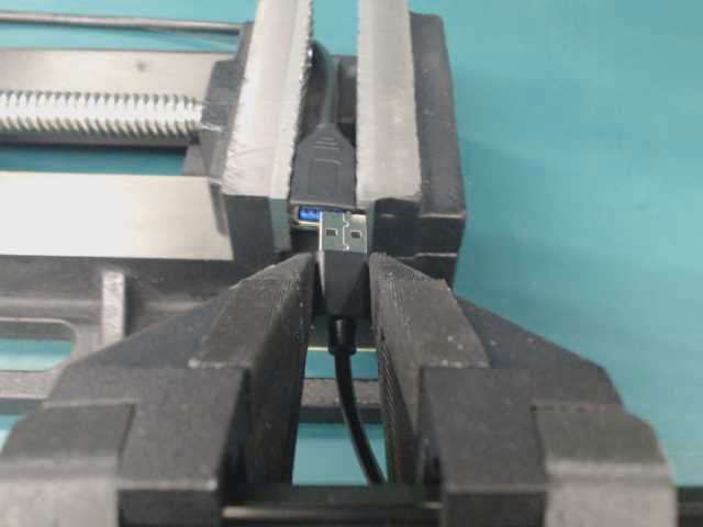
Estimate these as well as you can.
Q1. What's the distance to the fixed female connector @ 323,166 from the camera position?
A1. 20.6 cm

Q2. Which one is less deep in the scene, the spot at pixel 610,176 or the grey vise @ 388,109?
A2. the grey vise @ 388,109

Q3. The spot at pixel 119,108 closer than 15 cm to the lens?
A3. no

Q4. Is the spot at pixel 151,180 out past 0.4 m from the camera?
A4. no

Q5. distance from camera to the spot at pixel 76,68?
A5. 30.1 cm

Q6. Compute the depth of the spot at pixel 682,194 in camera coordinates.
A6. 29.0 cm

